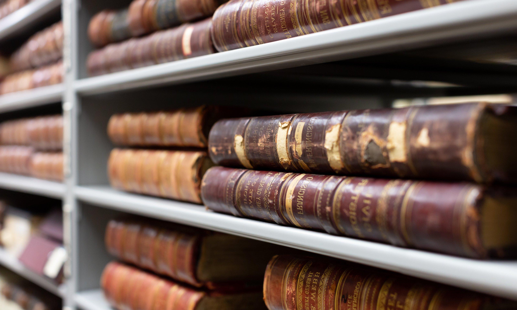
The object referred to as the peeling spine label at [333, 147] is roughly 2.4 inches long.
Of the leather-bound book at [190, 253] and the peeling spine label at [333, 147], the one with the larger depth is the leather-bound book.
At full length, the cream colored label on spine at [290, 198] measures close to 2.4 inches.
The estimated width of the book spine at [361, 142] is 3.1 inches.
